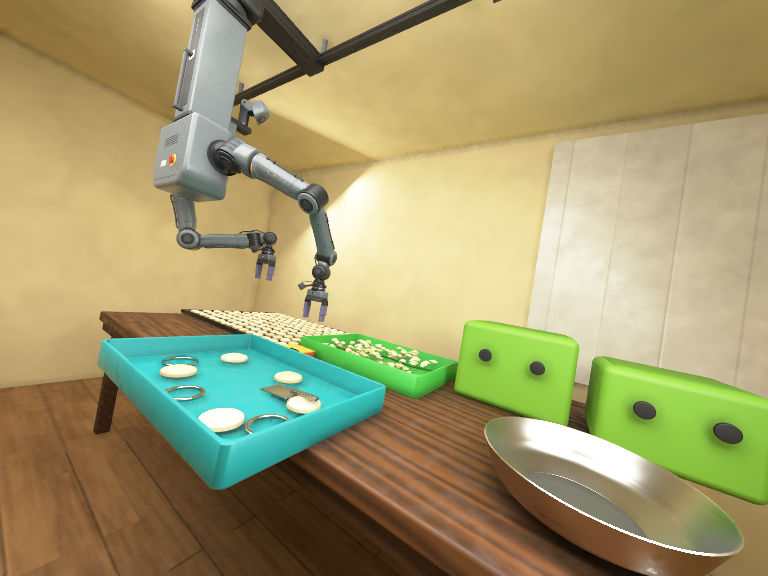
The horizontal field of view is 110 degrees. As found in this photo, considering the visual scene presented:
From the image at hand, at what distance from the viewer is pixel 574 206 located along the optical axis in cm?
182.4

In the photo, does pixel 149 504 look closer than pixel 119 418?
Yes

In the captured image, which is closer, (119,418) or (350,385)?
(350,385)

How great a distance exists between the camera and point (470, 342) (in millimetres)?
1276

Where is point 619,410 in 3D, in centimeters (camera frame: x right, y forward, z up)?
(80.2, 92.9, -41.7)

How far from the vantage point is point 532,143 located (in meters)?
2.040

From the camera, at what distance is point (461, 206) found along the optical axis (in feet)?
7.486

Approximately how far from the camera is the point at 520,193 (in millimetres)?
2046

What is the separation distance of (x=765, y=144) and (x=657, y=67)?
69.7 centimetres

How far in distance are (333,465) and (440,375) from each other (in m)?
0.807

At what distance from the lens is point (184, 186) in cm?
104.4

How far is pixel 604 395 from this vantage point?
0.958 meters

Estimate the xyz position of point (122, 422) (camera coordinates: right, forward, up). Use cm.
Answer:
(-183.7, 191.8, -94.5)

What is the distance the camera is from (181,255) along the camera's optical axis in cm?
294.2

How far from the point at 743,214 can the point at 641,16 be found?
112.4cm

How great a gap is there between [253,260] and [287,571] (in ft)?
10.569

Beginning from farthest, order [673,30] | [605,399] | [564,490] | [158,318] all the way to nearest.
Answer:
[158,318] > [673,30] > [605,399] > [564,490]

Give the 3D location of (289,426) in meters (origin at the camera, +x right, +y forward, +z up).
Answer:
(-0.215, 0.622, -0.316)

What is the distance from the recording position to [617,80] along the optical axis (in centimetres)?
148.3

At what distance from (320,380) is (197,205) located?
113.89 inches

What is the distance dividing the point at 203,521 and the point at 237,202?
123.49 inches

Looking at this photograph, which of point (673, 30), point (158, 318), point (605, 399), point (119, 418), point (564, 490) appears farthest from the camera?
point (119, 418)

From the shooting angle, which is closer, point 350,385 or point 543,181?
point 350,385
